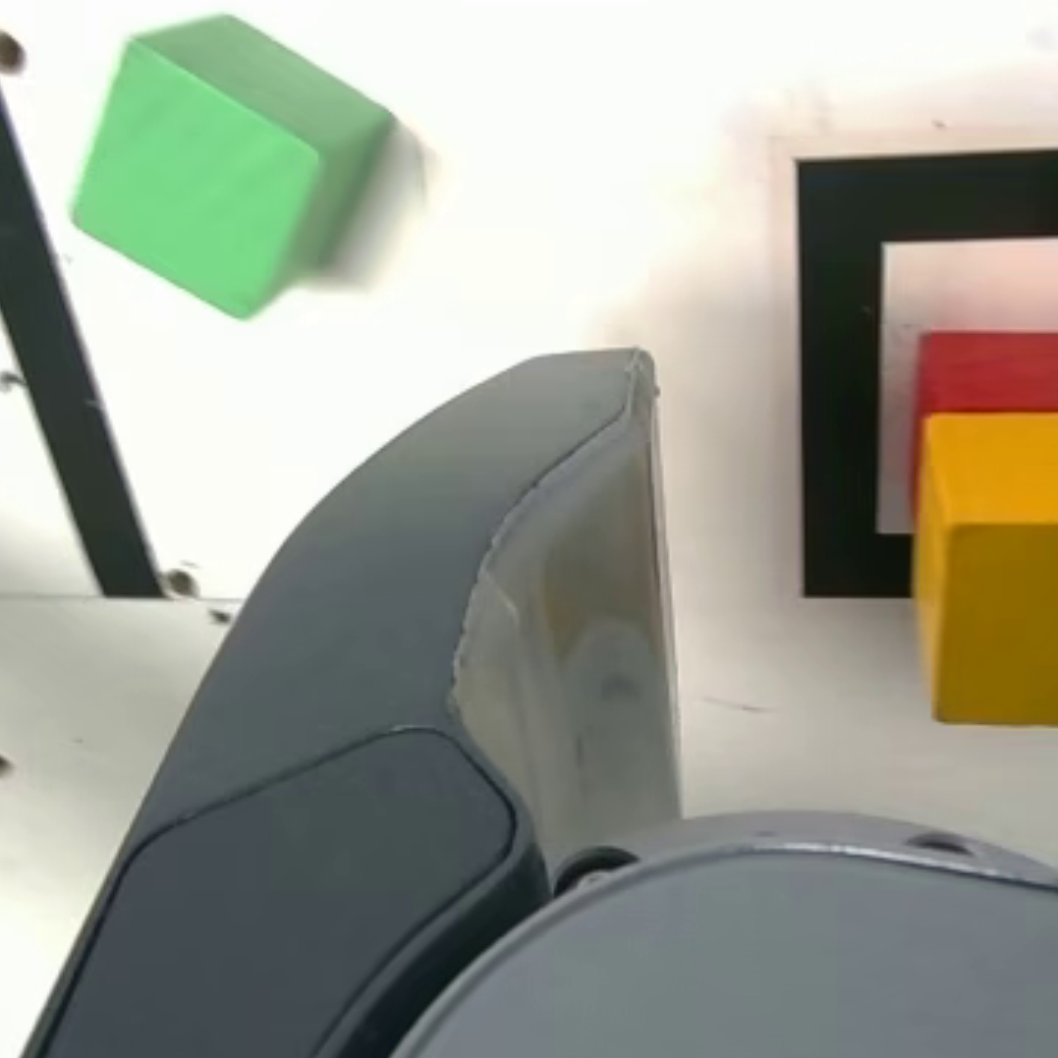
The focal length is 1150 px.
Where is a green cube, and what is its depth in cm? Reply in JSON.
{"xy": [231, 157], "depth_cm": 20.7}
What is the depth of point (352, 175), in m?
0.23
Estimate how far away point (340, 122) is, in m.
0.22
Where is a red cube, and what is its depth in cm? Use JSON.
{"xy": [965, 369], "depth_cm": 22.9}
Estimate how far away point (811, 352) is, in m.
0.25
